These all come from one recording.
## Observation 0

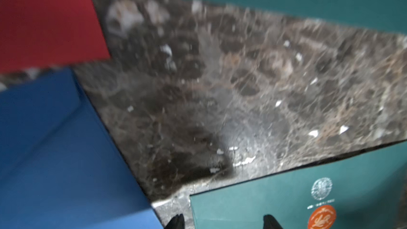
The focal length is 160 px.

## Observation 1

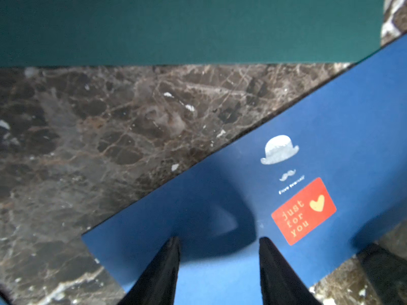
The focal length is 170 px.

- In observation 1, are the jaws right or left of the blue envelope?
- left
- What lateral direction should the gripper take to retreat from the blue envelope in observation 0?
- right
